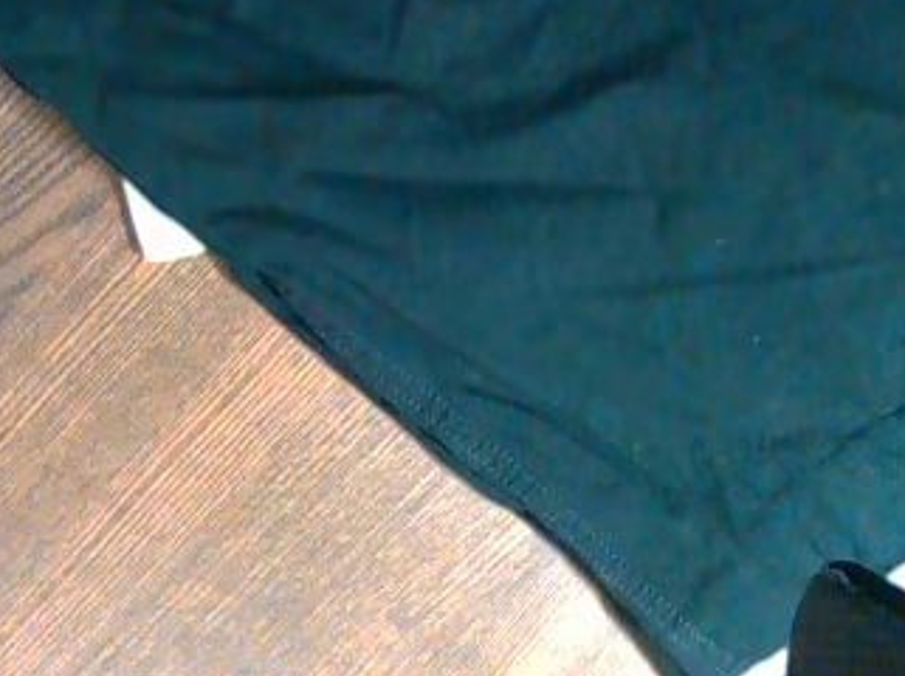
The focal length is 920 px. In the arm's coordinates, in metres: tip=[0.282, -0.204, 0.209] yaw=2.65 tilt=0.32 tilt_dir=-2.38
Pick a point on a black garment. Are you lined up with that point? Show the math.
Black garment: at (694, 94)
Spot straight below the gripper: (307, 296)
Gap right in the picture ≈ 0.130 m
Gap up in the picture ≈ 0.067 m
Picture right, in the arm's axes = (cos(yaw), sin(yaw)) = (cos(2.65), sin(2.65)) = (-0.882, 0.472)
Picture up, in the arm's axes = (-sin(yaw), cos(yaw)) = (-0.472, -0.882)
Move = gap right · picture right + gap up · picture up = 0.130 · (-0.882, 0.472) + 0.067 · (-0.472, -0.882) = (-0.146, 0.002) m
Goal = tip + move = (0.282, -0.204) + (-0.146, 0.002) = (0.136, -0.202) m
Length of the move = √((-0.146)² + 0.002²) = 0.146 m
Lined up (within 0.02 m)? 0.146 ≥ 0.02, so no
